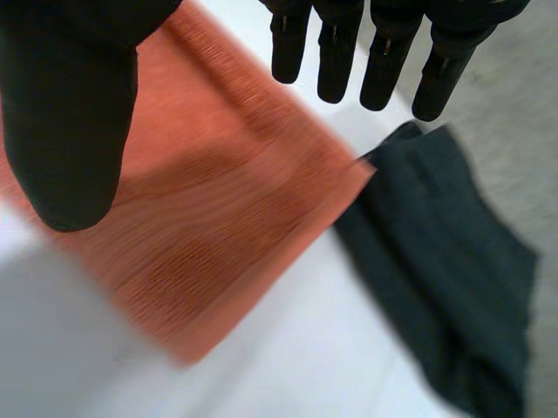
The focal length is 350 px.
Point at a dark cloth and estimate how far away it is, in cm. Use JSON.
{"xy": [448, 273], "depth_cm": 25.4}
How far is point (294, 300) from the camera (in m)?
0.229
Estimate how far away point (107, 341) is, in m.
0.152
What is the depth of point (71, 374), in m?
0.139
